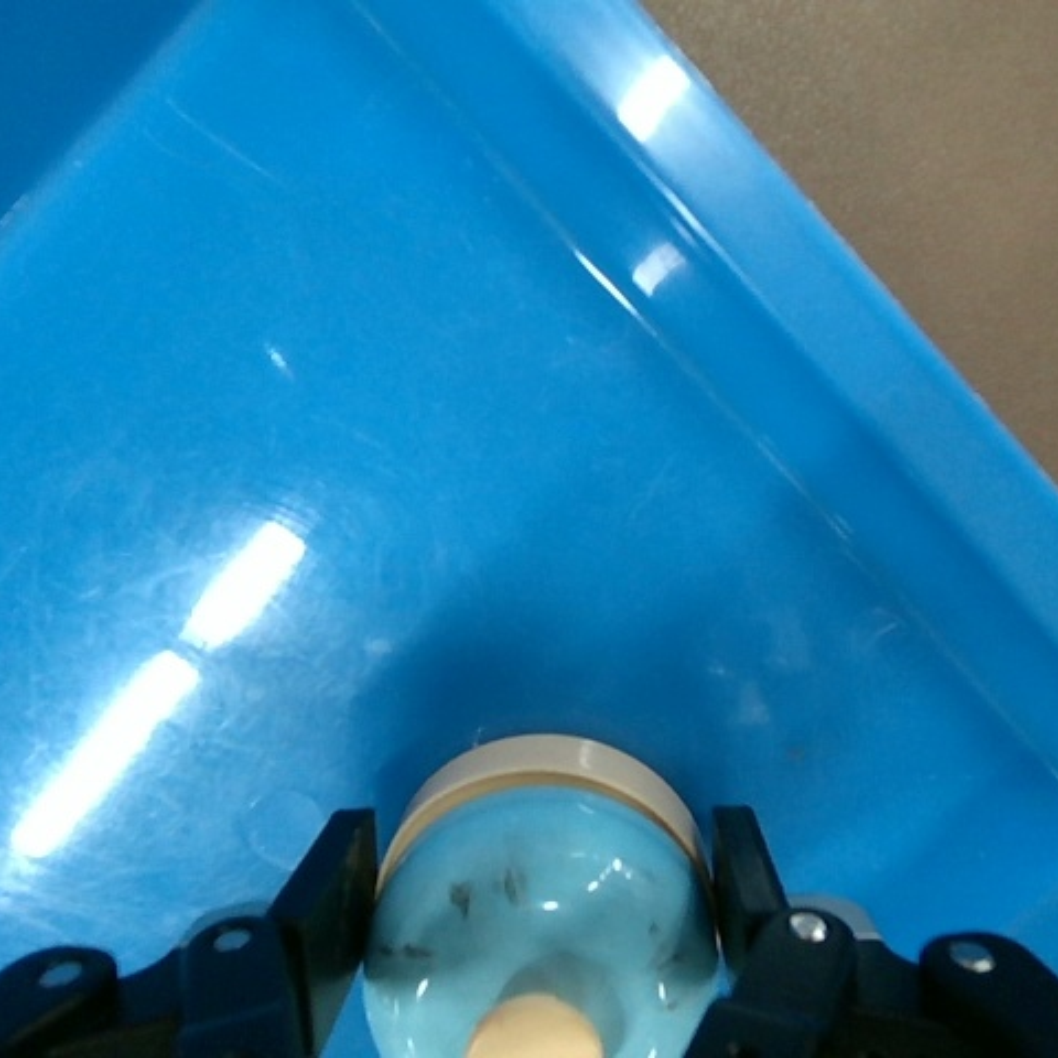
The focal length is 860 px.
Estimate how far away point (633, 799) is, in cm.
14.3
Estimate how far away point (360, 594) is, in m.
0.154
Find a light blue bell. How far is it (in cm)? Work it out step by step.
Pixel: (545, 915)
Opposite edges: (375, 895), (710, 895)
Size in pixels = 710 − 375 = 335 px
Real size ≈ 5.4 cm
Distance from the camera = focal length × real size / size in pixels = 860 × 5.4 / 335 = 13.9 cm
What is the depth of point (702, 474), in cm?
14.9
